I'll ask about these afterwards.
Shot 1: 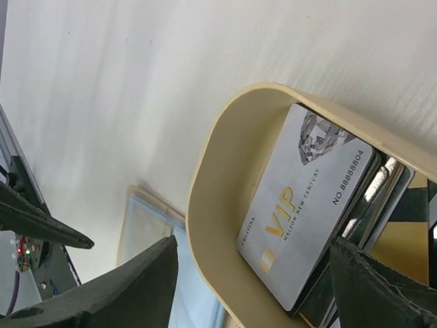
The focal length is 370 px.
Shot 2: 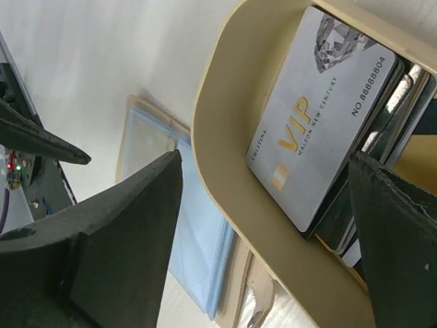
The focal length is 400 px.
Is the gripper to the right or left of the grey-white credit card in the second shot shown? Left.
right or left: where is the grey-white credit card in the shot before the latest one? Right.
